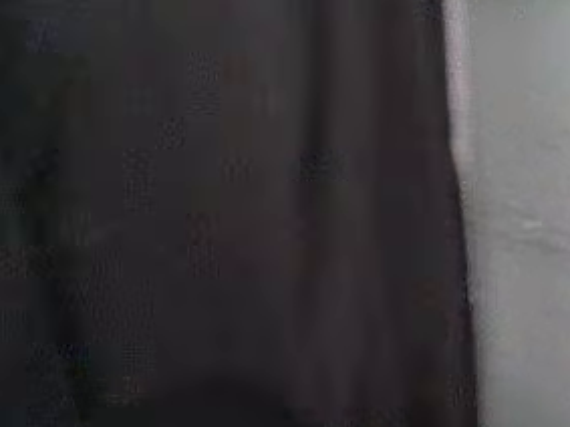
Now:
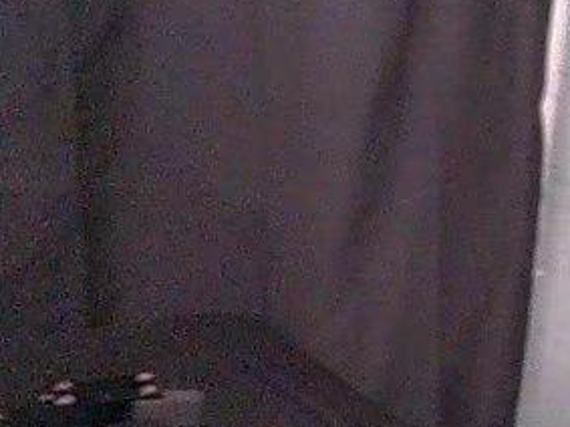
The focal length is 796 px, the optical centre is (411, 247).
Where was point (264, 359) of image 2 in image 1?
out of view
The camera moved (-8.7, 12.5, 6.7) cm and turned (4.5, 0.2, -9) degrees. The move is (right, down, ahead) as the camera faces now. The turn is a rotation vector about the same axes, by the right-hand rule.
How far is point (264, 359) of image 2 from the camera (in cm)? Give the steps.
Match in image 1: out of view, so can't triangulate
Estimated depth ≈ 78.5 cm
